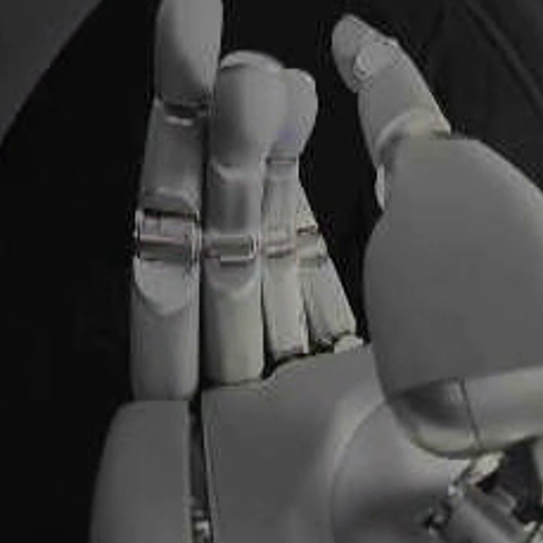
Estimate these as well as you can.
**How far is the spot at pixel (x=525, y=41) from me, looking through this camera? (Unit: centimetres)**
The camera is 80.3 centimetres from the spot at pixel (x=525, y=41).

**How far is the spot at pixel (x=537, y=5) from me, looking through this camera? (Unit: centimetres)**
The camera is 83.8 centimetres from the spot at pixel (x=537, y=5).

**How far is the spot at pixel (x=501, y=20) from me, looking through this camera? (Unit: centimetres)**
The camera is 76.4 centimetres from the spot at pixel (x=501, y=20).

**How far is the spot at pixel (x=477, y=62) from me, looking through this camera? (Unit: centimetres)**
The camera is 72.6 centimetres from the spot at pixel (x=477, y=62).

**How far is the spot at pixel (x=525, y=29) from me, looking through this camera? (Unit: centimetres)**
The camera is 80.5 centimetres from the spot at pixel (x=525, y=29).

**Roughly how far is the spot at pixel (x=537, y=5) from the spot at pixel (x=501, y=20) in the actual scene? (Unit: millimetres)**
That's roughly 404 millimetres.

